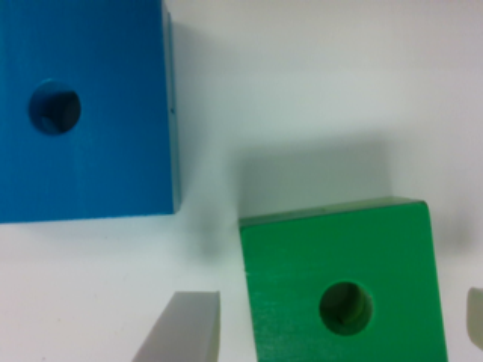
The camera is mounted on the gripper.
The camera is 7 inches above the work surface.
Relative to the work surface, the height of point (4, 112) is 1 inch.
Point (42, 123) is 1 inch above the work surface.
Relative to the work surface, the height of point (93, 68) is 1 inch.
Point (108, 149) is 1 inch above the work surface.
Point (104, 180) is 1 inch above the work surface.
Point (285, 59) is 0 inches above the work surface.
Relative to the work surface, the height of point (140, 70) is 1 inch.
